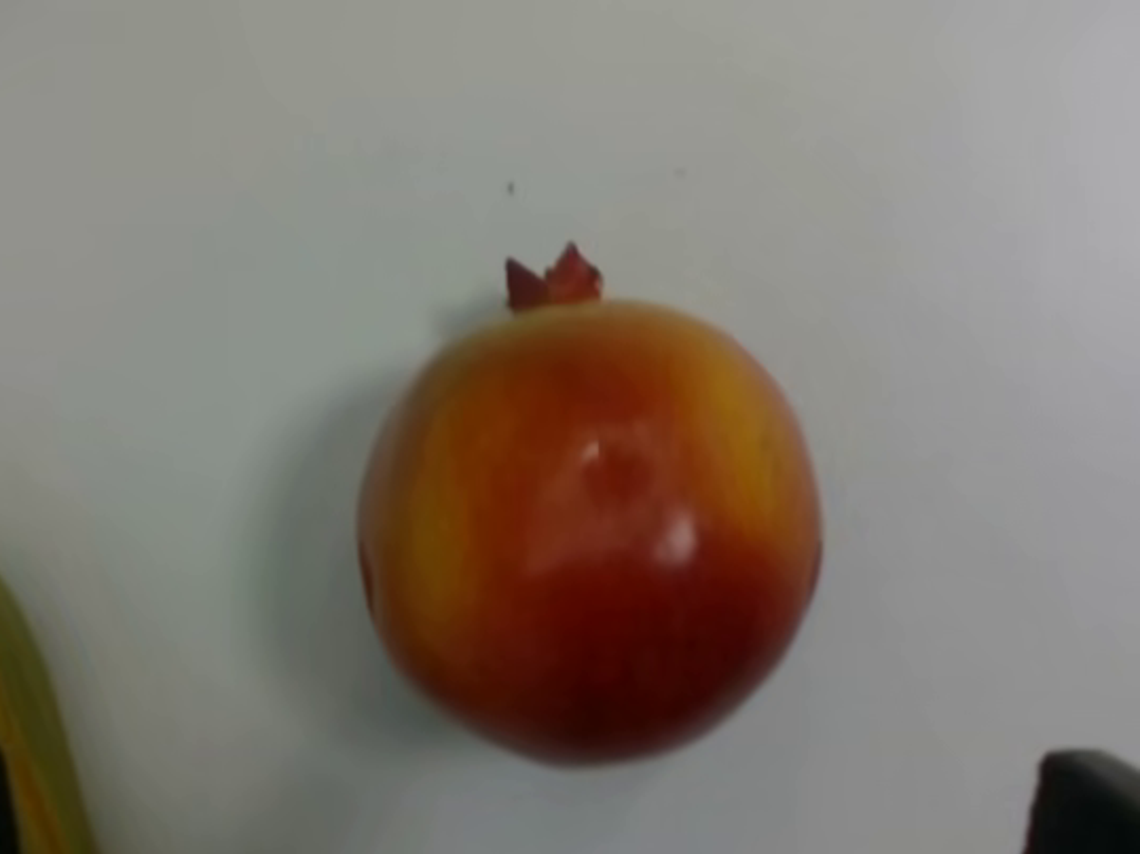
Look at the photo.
At what distance from the camera does the red-yellow fruit located at [591, 529] appear? A rough figure will do.
=> The red-yellow fruit located at [591, 529] sits 18 centimetres from the camera.
I'm about to grab the red-yellow fruit located at [591, 529]. How wide is it? A rough figure will do.
=> Width-wise, the red-yellow fruit located at [591, 529] comes in at 7 centimetres.
